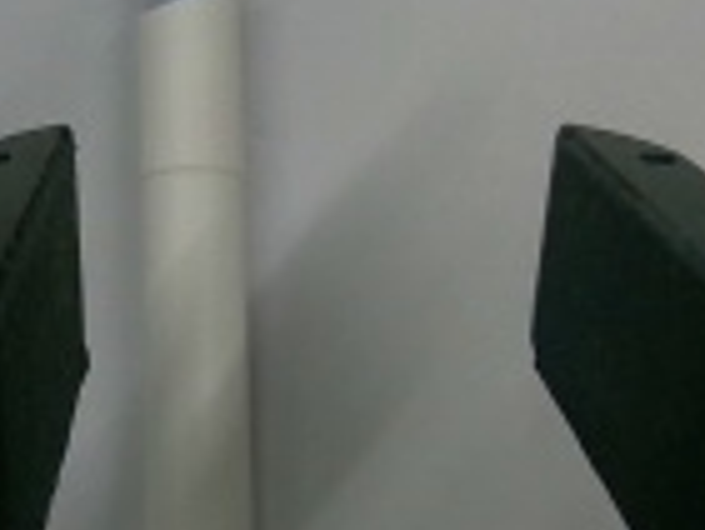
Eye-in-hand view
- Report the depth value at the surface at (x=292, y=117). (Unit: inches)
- ~5.6 inches.
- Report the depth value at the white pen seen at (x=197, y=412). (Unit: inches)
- ~5.1 inches.
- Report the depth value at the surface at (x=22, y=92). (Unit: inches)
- ~5.5 inches.
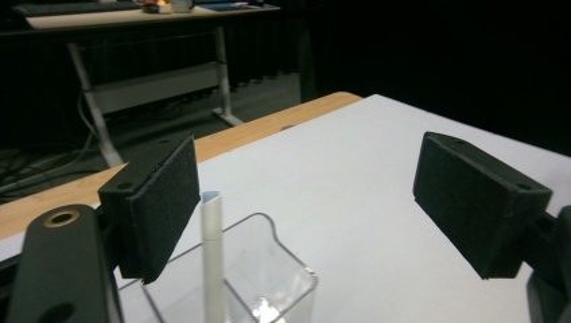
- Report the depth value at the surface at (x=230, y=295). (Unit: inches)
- ~6.8 inches.
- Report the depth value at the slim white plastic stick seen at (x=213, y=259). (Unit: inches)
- ~6.8 inches.
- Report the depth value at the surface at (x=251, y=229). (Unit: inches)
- ~8.0 inches.
